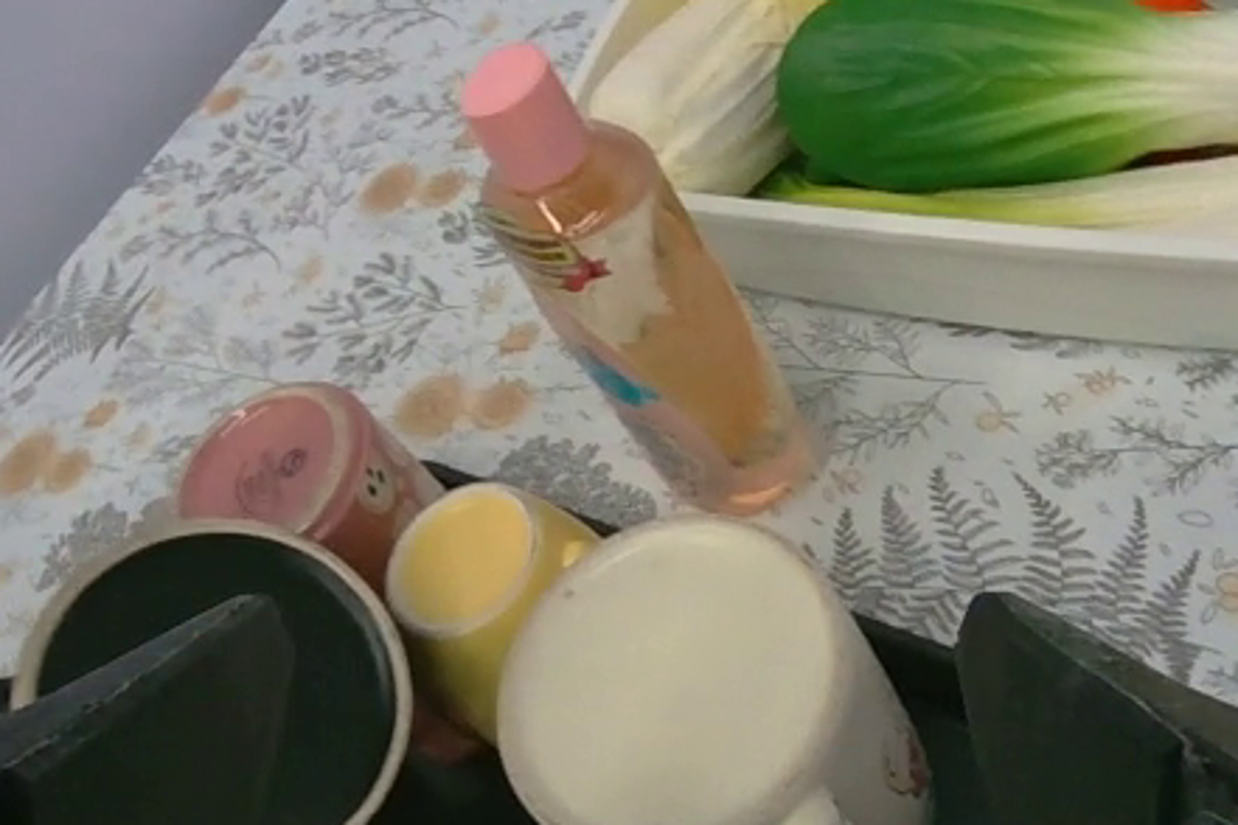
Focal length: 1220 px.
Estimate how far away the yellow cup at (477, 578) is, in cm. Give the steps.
Real size ≈ 6.5 cm
Opposite edges: (428, 673), (523, 492)
Size in pixels = √((523 − 428)² + (673 − 492)²) = 204 px
Distance from the camera = focal length × real size ÷ size in pixels = 1220 × 6.5 ÷ 204 = 38.9 cm
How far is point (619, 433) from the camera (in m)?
0.532
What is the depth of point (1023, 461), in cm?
44.4
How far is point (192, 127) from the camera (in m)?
0.848
